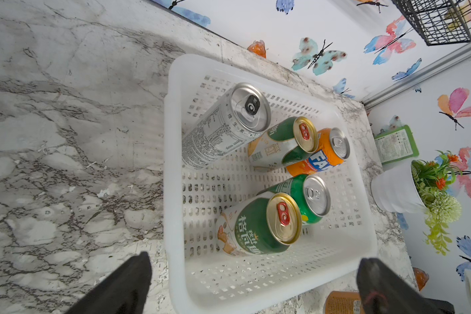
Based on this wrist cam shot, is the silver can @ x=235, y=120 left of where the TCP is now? yes
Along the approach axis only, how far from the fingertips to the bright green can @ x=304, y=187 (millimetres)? About 177 millimetres along the axis.
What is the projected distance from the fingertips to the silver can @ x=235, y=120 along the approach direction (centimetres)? Still 14.1 centimetres.
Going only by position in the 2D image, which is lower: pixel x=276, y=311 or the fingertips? In the 2D image, pixel x=276, y=311 appears lower than the fingertips.
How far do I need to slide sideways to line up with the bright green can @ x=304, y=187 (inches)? 2.7 inches to the right or so.
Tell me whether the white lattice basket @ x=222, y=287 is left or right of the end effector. My answer: left.
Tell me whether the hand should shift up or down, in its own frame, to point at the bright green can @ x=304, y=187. The gripper should go down.
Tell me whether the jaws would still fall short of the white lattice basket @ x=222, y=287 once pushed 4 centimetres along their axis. yes
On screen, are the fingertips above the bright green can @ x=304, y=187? No.
